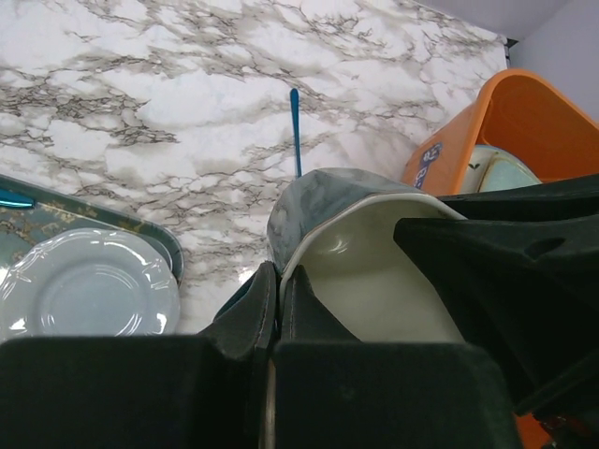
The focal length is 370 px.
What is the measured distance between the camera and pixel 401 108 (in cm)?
55.0

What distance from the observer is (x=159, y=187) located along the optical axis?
0.397 m

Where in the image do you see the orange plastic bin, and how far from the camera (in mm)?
(510, 108), 440 mm

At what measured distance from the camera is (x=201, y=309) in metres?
0.385

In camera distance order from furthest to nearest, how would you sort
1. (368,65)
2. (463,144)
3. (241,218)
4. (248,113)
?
(368,65) → (248,113) → (241,218) → (463,144)

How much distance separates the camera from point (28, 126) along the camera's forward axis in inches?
14.35

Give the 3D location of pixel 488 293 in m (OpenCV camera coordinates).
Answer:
(0.063, 0.022, 0.124)

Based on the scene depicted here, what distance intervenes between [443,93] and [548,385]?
580mm

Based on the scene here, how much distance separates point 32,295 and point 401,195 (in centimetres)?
33.9

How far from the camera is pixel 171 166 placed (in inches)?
16.04

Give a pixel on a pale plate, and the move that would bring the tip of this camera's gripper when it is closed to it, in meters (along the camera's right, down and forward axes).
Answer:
[84, 289], offset (-0.195, 0.038, 0.188)

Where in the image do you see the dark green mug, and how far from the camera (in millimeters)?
(319,200), 149 millimeters

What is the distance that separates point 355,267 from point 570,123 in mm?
409

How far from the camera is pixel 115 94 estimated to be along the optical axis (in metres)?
0.403

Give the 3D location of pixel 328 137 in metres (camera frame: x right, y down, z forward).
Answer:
(0.036, -0.122, 0.491)

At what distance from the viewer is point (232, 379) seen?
4.7cm

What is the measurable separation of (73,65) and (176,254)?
0.238 meters

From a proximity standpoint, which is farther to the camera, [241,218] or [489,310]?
[241,218]

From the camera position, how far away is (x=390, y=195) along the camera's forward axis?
0.122 meters

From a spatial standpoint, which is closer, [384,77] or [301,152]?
[301,152]
